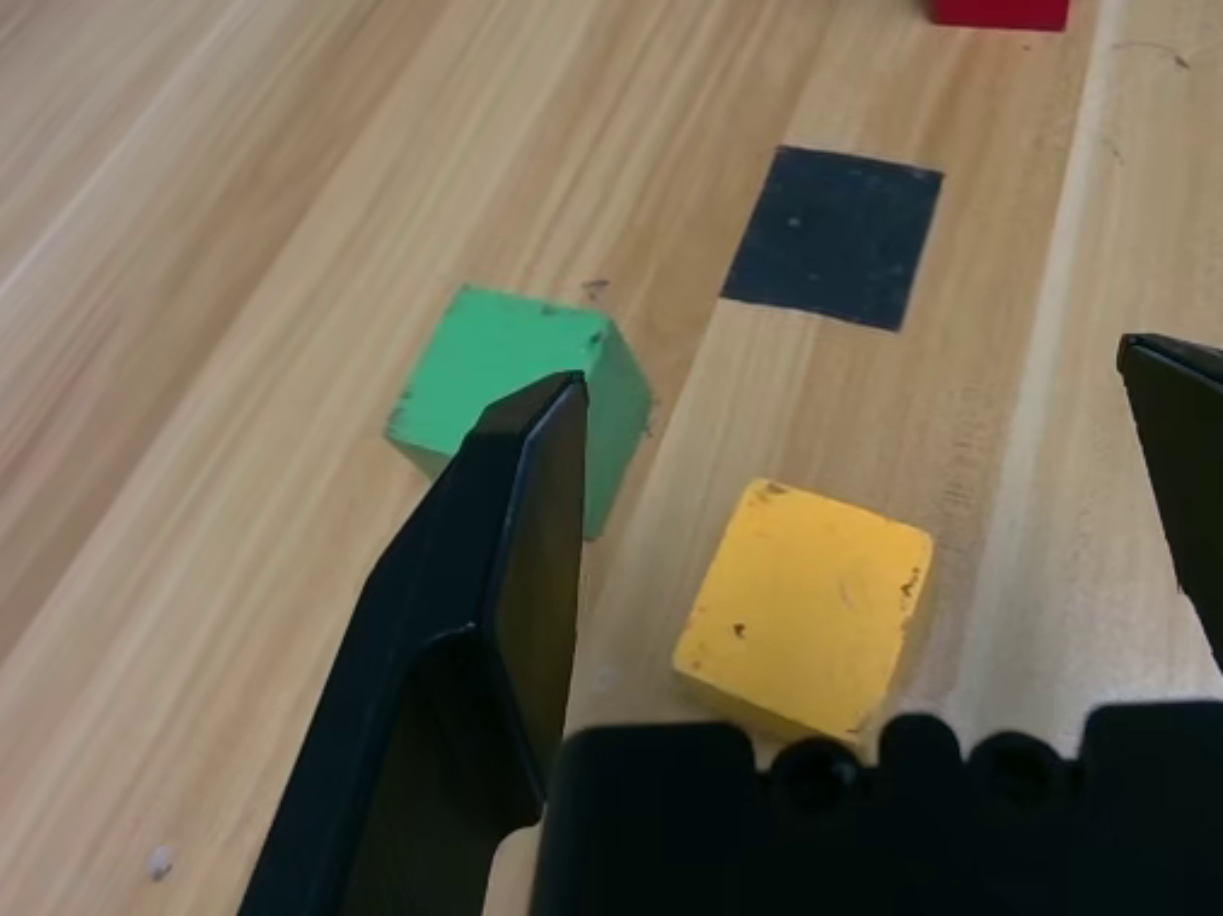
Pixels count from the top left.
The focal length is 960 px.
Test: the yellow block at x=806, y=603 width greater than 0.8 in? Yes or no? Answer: Yes.
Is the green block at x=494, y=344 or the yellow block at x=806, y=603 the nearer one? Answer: The yellow block is nearer.
